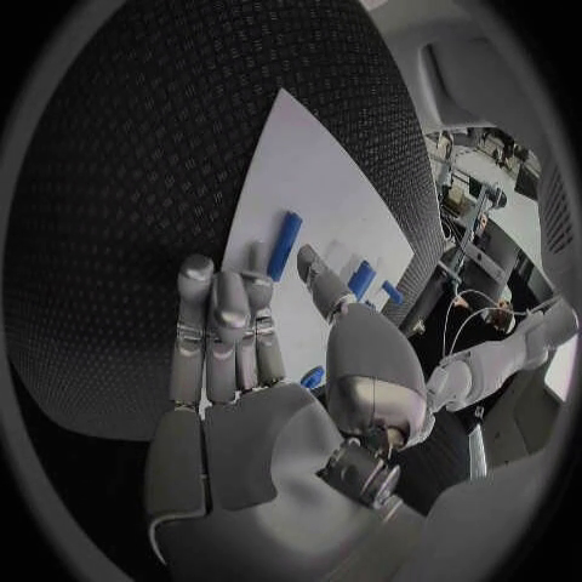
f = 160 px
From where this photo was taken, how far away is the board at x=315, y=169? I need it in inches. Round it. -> I'd estimate 5 in.
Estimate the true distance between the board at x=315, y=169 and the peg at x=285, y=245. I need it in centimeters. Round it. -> About 6 cm apart.
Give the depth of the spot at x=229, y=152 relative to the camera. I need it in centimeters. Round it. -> Its depth is about 9 cm.
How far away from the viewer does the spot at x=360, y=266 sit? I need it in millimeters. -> The spot at x=360, y=266 sits about 191 mm away.
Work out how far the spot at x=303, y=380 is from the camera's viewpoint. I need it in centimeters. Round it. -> 33 cm from the camera.
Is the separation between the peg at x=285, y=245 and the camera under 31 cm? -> yes
